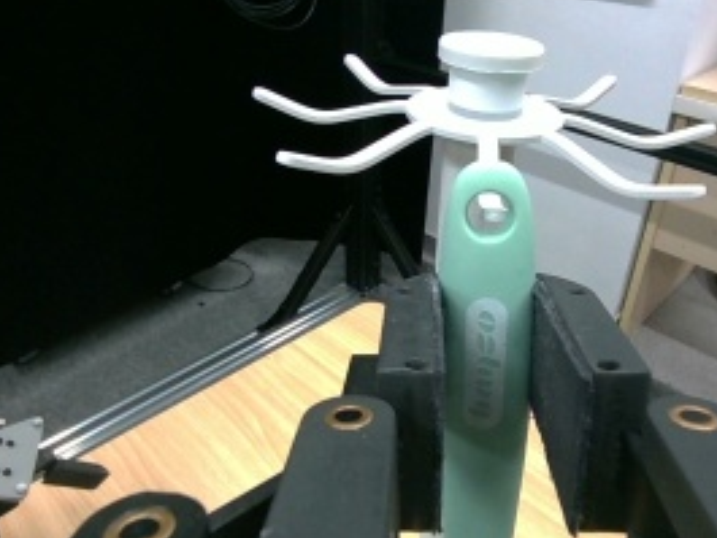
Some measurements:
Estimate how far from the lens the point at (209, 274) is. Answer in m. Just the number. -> 1.94
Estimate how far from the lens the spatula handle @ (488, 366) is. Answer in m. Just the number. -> 0.11
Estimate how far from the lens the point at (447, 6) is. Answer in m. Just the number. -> 1.59
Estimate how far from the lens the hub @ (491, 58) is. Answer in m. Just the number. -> 0.14
